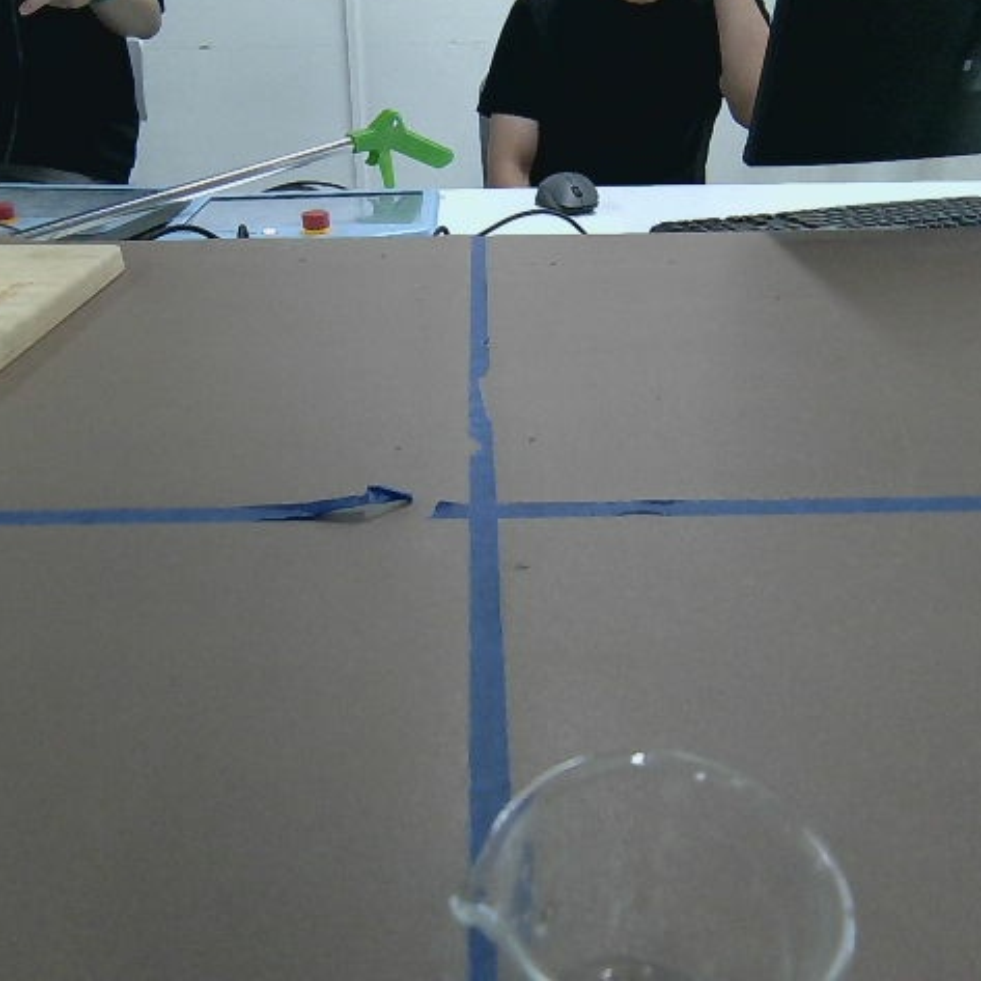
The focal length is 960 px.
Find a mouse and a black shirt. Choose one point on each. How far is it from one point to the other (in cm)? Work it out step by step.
Mouse: at (569, 191), depth ≈ 120.9 cm
Black shirt: at (614, 77), depth ≈ 161.7 cm
Gap in the image plane ≈ 33.7 cm
Depth gap = 161.7 - 120.9 = 40.8 cm
Distance = √(gap in the image plane² + depth gap²) = √(33.7² + 40.8²) = 52.9 cm
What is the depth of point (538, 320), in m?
0.529
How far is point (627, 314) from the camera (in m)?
0.538
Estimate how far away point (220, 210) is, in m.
1.120
